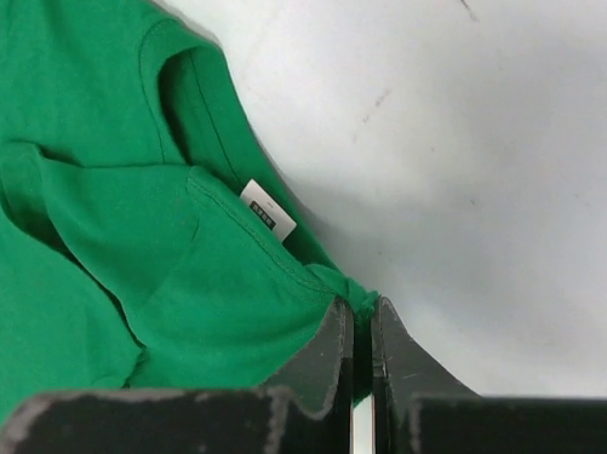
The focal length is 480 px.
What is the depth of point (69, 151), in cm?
24.3
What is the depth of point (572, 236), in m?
0.157
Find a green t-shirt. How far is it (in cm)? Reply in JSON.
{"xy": [127, 269], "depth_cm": 23.0}
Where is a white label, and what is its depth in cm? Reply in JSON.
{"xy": [255, 196], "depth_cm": 18.8}
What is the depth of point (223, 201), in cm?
18.7
